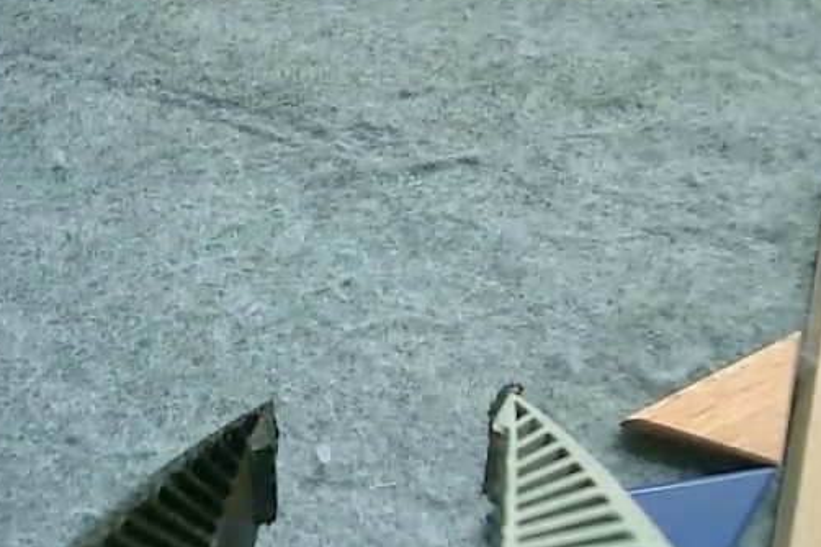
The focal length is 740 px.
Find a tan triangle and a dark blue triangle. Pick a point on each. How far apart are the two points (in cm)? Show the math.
Tan triangle: at (726, 405), depth ≈ 17.5 cm
Dark blue triangle: at (702, 515), depth ≈ 16.7 cm
Offset across the image ≈ 2.6 cm
Depth offset = 17.5 − 16.7 = 0.8 cm
Distance = √(offset across the image² + depth offset²) = √(2.6² + 0.8²) = 2.7 cm
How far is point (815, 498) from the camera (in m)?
0.165
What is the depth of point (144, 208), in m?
0.223
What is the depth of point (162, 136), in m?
0.232
